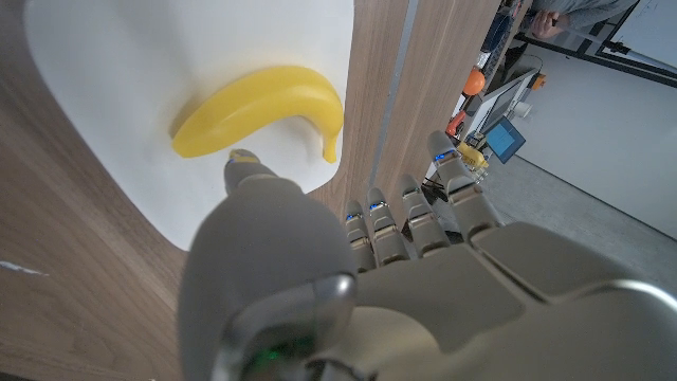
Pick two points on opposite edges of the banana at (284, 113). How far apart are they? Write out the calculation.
Real span ≈ 13.3 cm
Edges: (193, 110), (342, 115)
Apparent span = sqrt((342 - 193)^2 + (115 - 110)^2) = 149 px
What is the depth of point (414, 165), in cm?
57.7
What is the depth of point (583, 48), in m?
1.377
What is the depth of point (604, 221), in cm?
170.2
